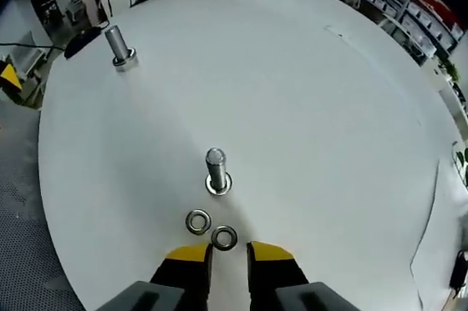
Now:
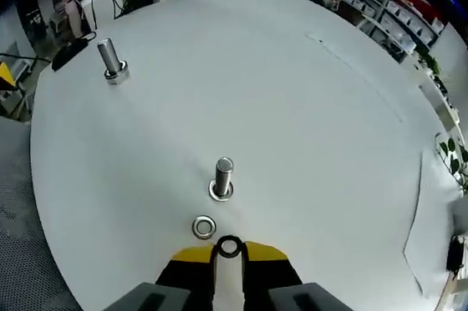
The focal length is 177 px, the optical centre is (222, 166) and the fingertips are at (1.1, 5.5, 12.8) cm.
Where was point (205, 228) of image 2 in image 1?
[199, 223]
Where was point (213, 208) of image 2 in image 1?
[209, 202]
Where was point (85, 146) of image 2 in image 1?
[90, 133]
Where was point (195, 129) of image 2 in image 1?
[199, 119]
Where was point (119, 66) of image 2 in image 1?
[127, 53]
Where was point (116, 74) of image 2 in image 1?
[124, 61]
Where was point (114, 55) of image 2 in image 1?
[121, 42]
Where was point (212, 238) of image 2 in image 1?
[207, 234]
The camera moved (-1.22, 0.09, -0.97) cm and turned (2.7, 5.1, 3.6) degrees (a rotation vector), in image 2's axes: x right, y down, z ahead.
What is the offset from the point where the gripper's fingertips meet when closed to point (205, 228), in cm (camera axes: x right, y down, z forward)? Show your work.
In image 1: (199, 223)
Lens distortion: small
Corrected for the turn = (199, 223) rotated by (-2.7, -5.1, -3.6) degrees = (186, 235)
Disparity in x = 186 - 205 = -19 px
Pixels from centre = 186 - 222 = -36 px
Depth = (focal length * move right - pixels from centre * move ahead) / disparity = (177 * (-1.22) - (-36) * (-0.97)) / (-19) = (-215.94 - 34.92) / (-19) = -250.86 / (-19) = 13.2 cm
Right of the camera ~ -1.4 cm
Down from the camera ~ 4.9 cm
Offset = (right, down, depth) - fingertips = (-1.4, 4.9, 13.2) - (1.1, 5.5, 12.8) = (-2.5, -0.6, 0.4) cm
If I closed now, would that point be between the fingertips? maybe
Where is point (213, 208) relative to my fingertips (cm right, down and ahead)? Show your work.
In image 1: (209, 202)
Lens distortion: small
Corrected for the turn = (209, 202) rotated by (-2.7, -5.1, -3.6) degrees = (195, 212)
Disparity in x = 195 - 213 = -18 px
Pixels from centre = 195 - 222 = -27 px
Depth = (focal length * move right - pixels from centre * move ahead) / disparity = (177 * (-1.22) - (-27) * (-0.97)) / (-18) = (-215.94 - 26.19) / (-18) = -242.13 / (-18) = 13.5 cm
Right of the camera = (x - centre x) * depth / focal length = (213 - 222) * 13.5 / 177 = -0.7 cm
Down from the camera = (y - centre y) * depth / focal length = (208 - 166) * 13.5 / 177 = 3.2 cm
Offset = (right, down, depth) - fingertips = (-0.7, 3.2, 13.5) - (1.1, 5.5, 12.8) = (-1.8, -2.3, 0.7) cm
If I closed now, would that point be between the fingertips? no
